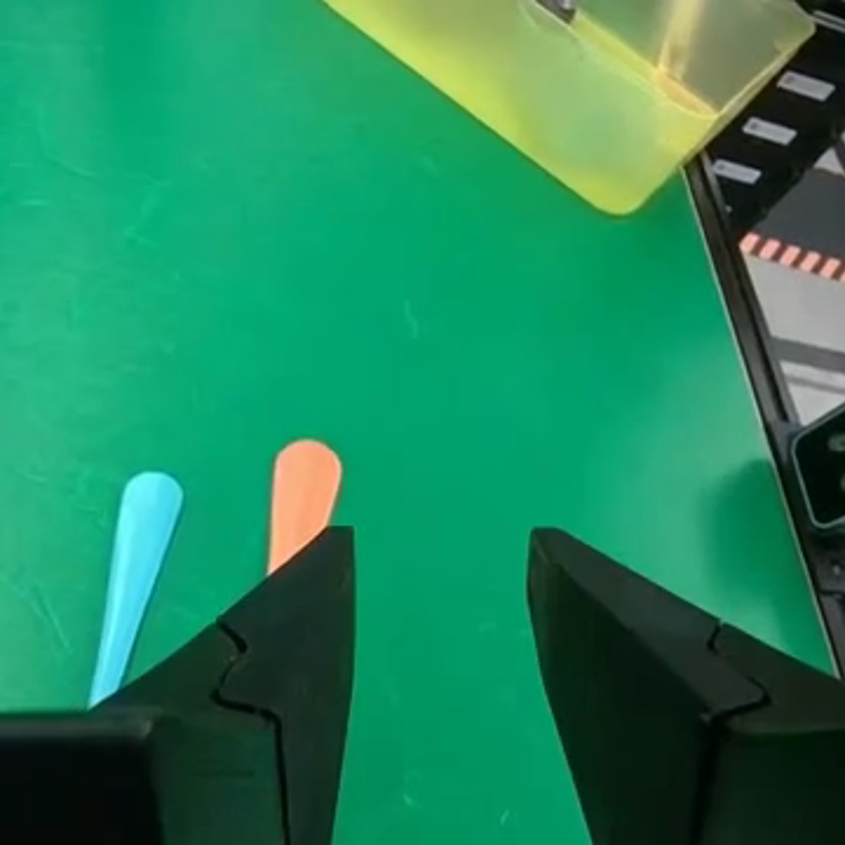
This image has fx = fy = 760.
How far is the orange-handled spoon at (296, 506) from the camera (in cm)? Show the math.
Actual size ≈ 2.0 cm
Opposite edges: (271, 505), (332, 509)
Apparent size = √((332 - 271)² + (509 - 505)²) = 61 px
Depth = focal length × actual size / apparent size = 760 × 2.0 / 61 = 24.9 cm
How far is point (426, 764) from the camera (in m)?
0.21
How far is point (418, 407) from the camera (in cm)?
28.2
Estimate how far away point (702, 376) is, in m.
0.34
